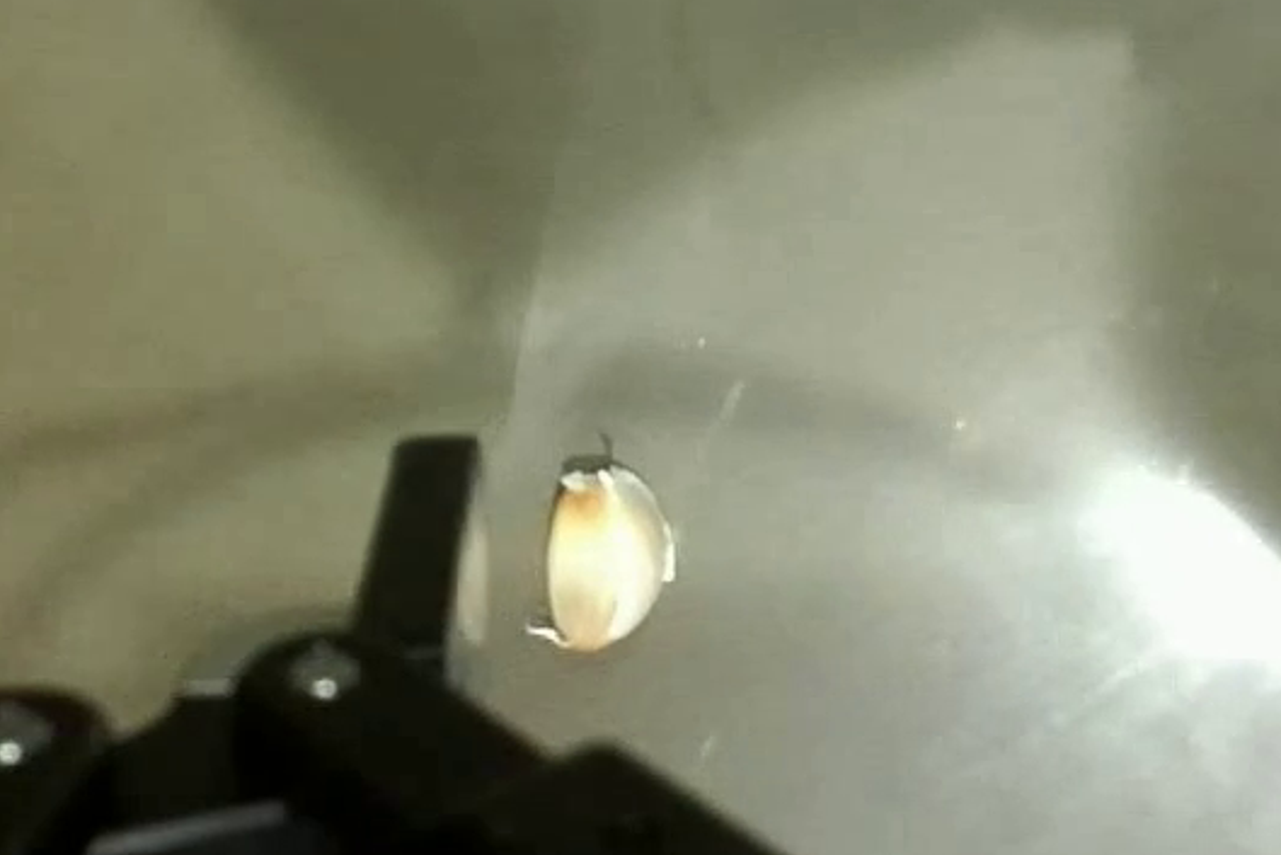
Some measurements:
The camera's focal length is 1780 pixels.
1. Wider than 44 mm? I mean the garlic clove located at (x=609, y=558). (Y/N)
N.
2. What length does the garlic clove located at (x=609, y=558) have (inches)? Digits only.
1.3
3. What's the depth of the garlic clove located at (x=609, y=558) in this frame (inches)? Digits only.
11.5
